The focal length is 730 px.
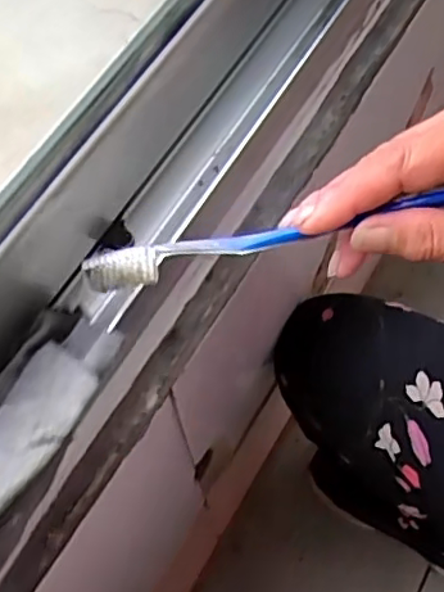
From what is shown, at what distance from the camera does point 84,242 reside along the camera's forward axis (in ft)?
1.24

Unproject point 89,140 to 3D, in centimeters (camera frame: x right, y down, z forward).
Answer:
(-5.5, -6.5, 31.3)

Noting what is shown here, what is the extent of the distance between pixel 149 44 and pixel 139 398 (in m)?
0.17

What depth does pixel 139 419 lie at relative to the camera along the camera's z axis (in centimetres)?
35.7

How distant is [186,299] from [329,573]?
612 mm

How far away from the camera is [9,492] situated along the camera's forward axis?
283 mm

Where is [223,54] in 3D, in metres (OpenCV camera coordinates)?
(0.002, -0.136, 0.416)

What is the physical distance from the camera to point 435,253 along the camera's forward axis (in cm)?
28.4

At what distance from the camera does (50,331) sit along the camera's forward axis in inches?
13.24

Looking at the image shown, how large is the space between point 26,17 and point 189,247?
1.52m

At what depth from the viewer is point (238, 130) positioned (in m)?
0.39

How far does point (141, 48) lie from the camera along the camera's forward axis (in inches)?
13.22

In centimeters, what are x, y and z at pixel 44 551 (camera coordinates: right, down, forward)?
(-7.8, 11.3, 32.9)

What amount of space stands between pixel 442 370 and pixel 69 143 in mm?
318

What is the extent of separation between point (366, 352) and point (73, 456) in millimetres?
254

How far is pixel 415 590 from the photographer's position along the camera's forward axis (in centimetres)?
85.2

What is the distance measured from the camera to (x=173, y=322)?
1.234 feet

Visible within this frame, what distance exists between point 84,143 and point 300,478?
695 mm
